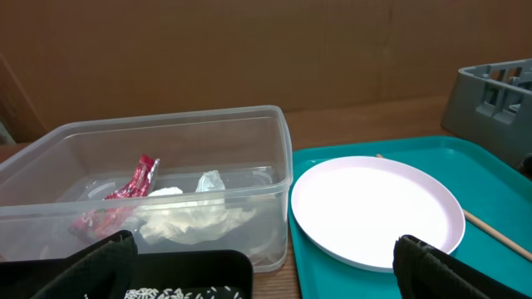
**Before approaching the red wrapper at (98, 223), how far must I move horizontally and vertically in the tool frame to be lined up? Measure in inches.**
Move 5.8 in to the left and 3.6 in down.

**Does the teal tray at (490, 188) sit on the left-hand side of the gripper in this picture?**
No.

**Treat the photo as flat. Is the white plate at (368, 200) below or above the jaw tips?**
In the photo, the white plate at (368, 200) is above the jaw tips.

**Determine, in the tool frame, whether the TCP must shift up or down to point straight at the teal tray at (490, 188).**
In the end effector's frame, the vertical direction toward the teal tray at (490, 188) is down.

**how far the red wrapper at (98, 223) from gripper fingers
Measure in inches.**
Estimated at 8.2 in.

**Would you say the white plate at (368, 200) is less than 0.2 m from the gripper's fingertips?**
No.

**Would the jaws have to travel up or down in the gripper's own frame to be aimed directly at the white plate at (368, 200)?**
Go down.

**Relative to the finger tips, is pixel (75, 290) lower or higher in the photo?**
Pixel (75, 290) is lower in the photo.

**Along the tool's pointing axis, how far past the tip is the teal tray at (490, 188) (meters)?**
Something like 0.221 m.

